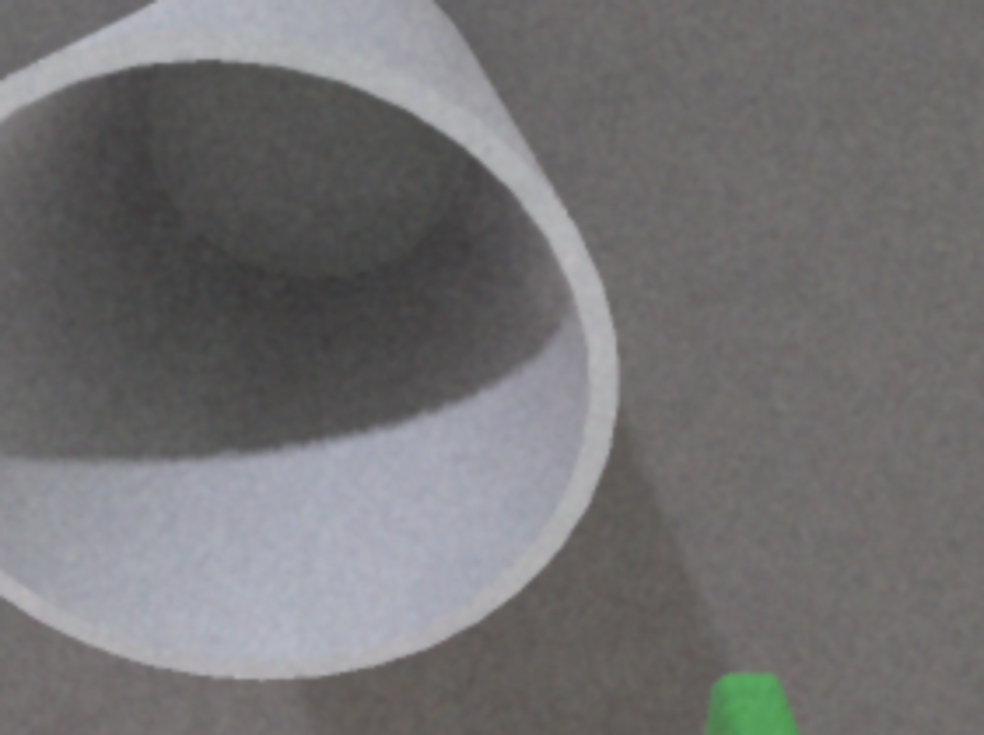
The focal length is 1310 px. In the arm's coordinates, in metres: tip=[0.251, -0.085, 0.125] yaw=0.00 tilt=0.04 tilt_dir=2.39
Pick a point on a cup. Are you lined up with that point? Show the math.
Cup: at (239, 330)
Spot straight below the gripper: (374, 114)
Offset right in the image ≈ -0.020 m
Offset up in the image ≈ -0.030 m
Image right, in the arm's axes = (cos(yaw), sin(yaw)) = (cos(0.00), sin(0.00)) = (1.000, 0.000)
Image up, in the arm's axes = (-sin(yaw), cos(yaw)) = (0.000, 1.000)
Move = offset right × image right + offset up × image up = -0.020 × (1.000, 0.000) + (-0.030) × (0.000, 1.000) = (-0.020, -0.030) m
Target = tip + move = (0.251, -0.085) + (-0.020, -0.030) = (0.231, -0.115) m
Distance to move = √((-0.020)² + (-0.030)²) = 0.036 m
Lined up (within 0.02 m)? 0.036 ≥ 0.02, so no
